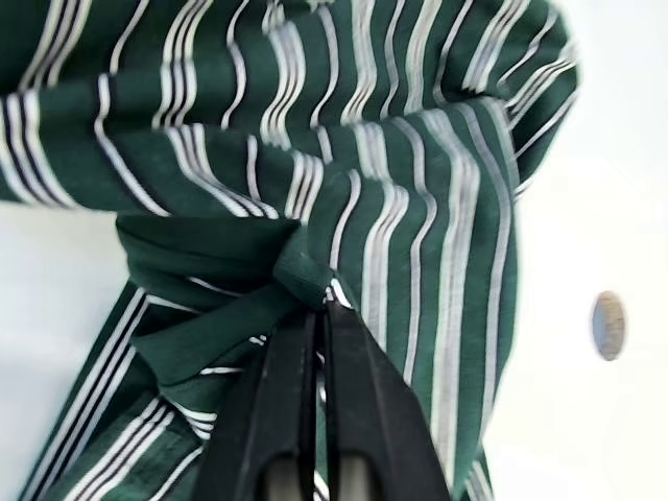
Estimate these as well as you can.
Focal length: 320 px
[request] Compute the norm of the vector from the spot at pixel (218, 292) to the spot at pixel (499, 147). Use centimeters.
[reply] 14.6 cm
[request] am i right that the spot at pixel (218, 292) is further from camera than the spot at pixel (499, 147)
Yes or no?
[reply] No
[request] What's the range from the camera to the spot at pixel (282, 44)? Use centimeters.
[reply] 12.4 cm
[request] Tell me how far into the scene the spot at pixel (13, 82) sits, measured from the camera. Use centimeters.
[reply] 10.0 cm
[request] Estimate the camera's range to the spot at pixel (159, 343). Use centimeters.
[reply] 9.6 cm
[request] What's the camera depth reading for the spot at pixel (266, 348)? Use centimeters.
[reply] 7.3 cm
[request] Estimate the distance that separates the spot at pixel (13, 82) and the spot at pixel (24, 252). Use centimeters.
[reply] 5.5 cm
